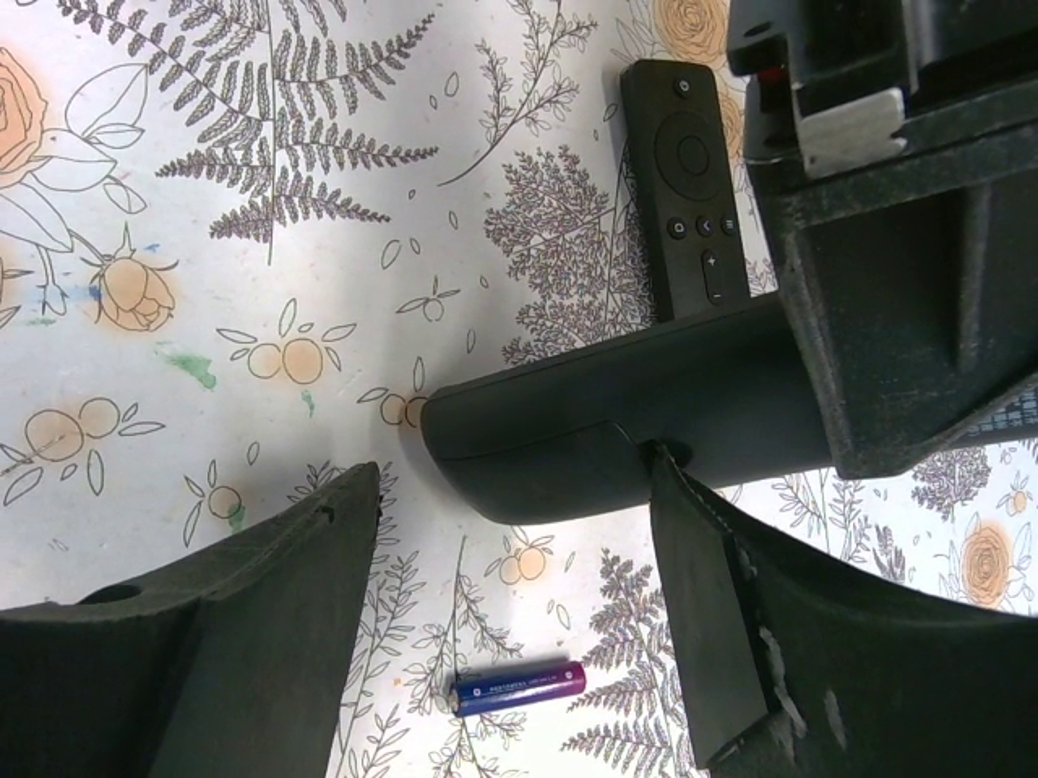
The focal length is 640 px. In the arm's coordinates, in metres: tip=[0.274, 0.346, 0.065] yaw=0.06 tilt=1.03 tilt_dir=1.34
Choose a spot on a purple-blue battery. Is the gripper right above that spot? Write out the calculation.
Purple-blue battery: pixel (516, 686)
Spot straight below the gripper: (493, 476)
Error right in the picture ≈ 0.022 m
Error up in the picture ≈ -0.064 m
Picture right, in the arm's axes = (cos(yaw), sin(yaw)) = (cos(0.06), sin(0.06)) = (0.998, 0.060)
Picture up, in the arm's axes = (-sin(yaw), cos(yaw)) = (-0.060, 0.998)
Move = error right · picture right + error up · picture up = 0.022 · (0.998, 0.060) + (-0.064) · (-0.060, 0.998) = (0.026, -0.063) m
New position = tip + move = (0.274, 0.346) + (0.026, -0.063) = (0.300, 0.283) m
Length of the move = √(0.026² + (-0.063)²) = 0.068 m
Lined up (within 0.02 m)? 0.068 ≥ 0.02, so no
